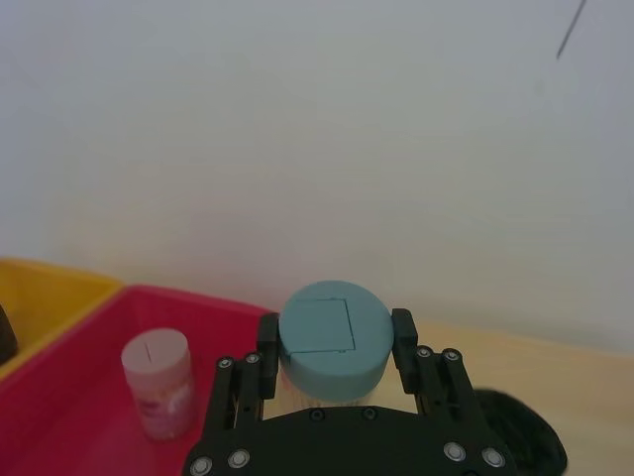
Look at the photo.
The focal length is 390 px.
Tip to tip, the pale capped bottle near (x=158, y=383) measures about 9.2 cm.
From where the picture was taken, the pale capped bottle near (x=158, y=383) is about 29.5 cm away.
